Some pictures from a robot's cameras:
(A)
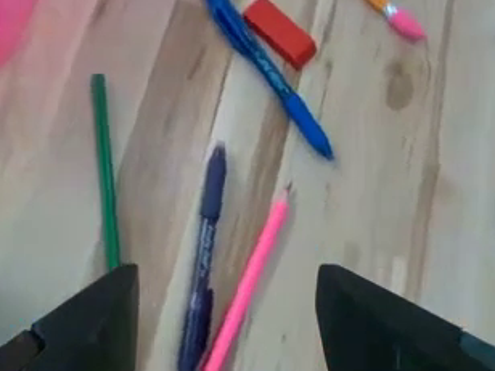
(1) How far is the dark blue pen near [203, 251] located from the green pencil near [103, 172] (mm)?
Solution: 69 millimeters
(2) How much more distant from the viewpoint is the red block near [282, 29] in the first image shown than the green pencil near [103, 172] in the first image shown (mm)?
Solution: 52 millimeters
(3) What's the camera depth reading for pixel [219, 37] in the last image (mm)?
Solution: 325 millimeters
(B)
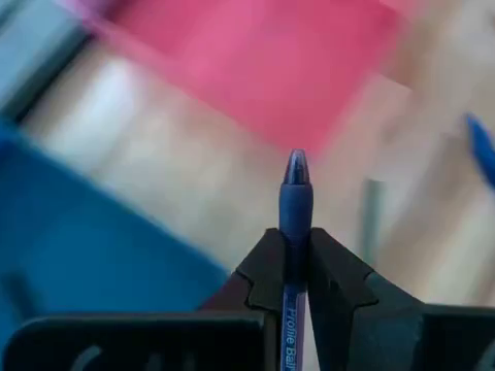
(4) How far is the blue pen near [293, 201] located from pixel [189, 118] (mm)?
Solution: 226 millimeters
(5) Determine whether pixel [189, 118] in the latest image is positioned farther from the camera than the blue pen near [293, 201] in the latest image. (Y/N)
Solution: Y
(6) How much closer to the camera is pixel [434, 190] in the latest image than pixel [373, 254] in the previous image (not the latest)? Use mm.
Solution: 60 millimeters
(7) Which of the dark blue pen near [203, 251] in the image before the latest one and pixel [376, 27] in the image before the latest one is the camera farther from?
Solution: pixel [376, 27] in the image before the latest one
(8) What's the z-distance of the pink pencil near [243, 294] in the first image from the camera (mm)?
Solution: 280 millimeters
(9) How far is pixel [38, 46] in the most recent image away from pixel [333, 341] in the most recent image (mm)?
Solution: 390 millimeters
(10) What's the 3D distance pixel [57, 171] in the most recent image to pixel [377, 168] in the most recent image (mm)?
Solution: 276 millimeters
